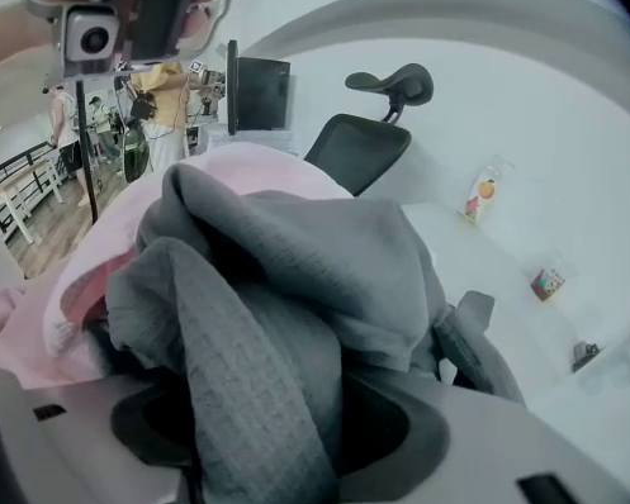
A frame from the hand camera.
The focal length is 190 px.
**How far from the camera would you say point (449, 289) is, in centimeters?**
It's about 31.4 cm away.

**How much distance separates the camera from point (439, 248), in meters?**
Roughly 0.405 m from the viewpoint.

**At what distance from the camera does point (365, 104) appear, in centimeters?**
I'd estimate 79.1 cm.

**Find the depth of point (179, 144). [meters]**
1.010 m, roughly.

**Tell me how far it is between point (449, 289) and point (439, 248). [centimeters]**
About 12.2 cm, straight-line.

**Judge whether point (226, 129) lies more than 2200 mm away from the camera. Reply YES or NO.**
NO.

